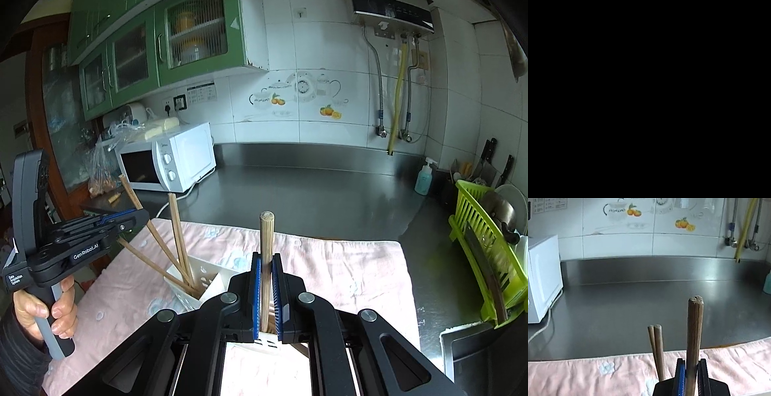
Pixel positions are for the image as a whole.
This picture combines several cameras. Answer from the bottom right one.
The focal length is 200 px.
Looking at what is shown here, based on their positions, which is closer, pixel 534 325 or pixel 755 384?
pixel 755 384

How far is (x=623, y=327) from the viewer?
0.617 metres

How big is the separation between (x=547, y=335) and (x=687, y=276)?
69.5 cm

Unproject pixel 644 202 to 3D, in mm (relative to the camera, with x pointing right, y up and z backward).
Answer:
(-39, 421, -825)

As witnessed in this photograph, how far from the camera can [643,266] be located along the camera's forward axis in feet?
3.069

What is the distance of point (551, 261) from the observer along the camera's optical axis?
2.385 ft

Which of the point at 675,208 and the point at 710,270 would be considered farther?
the point at 710,270

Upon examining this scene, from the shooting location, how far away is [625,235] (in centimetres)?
88.4

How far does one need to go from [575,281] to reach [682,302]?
0.528 meters

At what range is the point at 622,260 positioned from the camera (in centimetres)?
91.3

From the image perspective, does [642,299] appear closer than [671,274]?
Yes

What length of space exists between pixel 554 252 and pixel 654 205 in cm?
47.5

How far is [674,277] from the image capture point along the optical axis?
0.975 m

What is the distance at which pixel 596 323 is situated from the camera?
0.638 m

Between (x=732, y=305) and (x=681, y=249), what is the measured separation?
373 mm

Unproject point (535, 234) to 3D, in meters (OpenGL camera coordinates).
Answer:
(-0.557, 0.297, -0.810)

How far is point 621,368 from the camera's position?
1.450 feet
